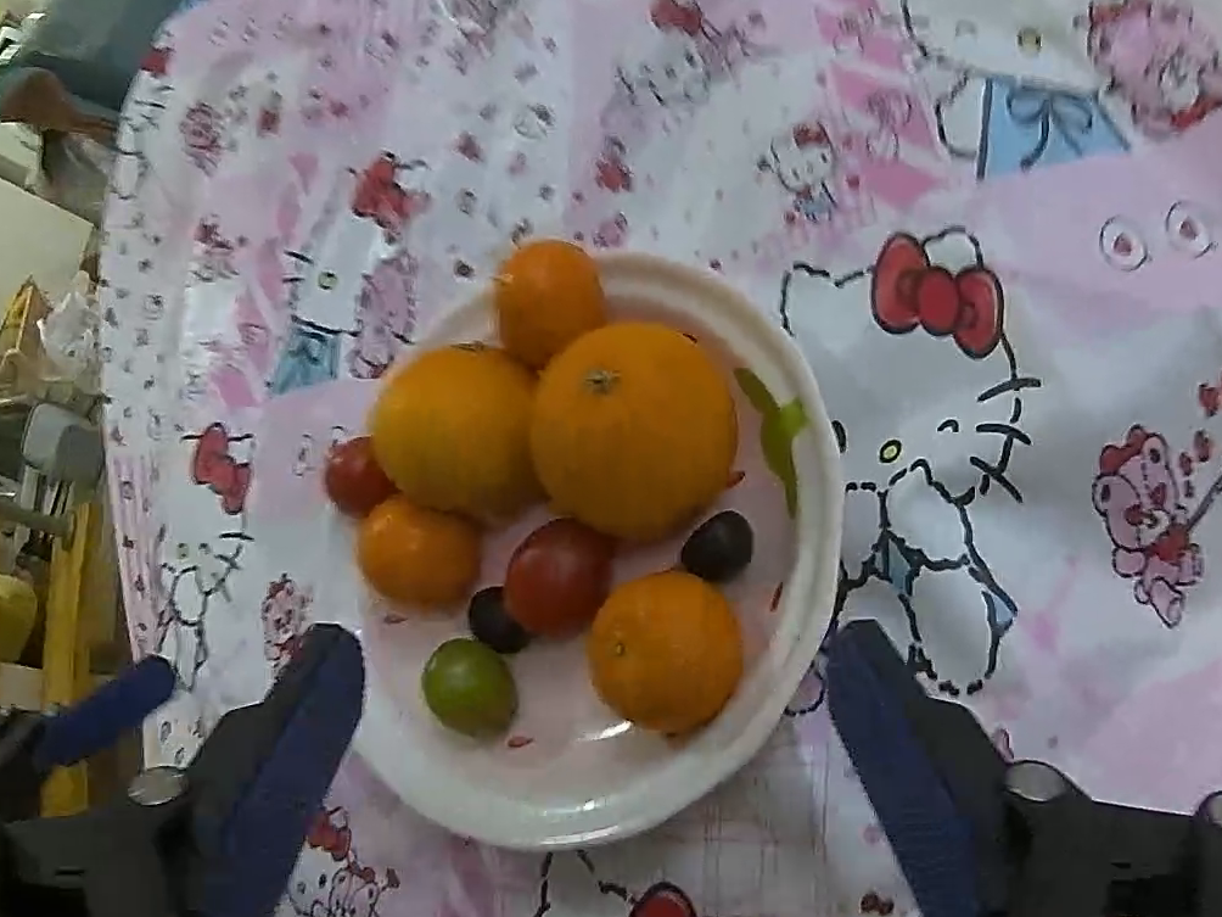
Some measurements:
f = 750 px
The white plate at (796, 603) lies at a distance from the small orange at (665, 652) of about 3.6 cm.
The small orange at (665, 652) has a width of 4.3 cm.
When the green fruit at (470, 688) and the small orange at (665, 652) are compared by distance to the camera, the closer is the small orange.
The depth at the pink patterned cloth at (1173, 481) is 14.9 cm.
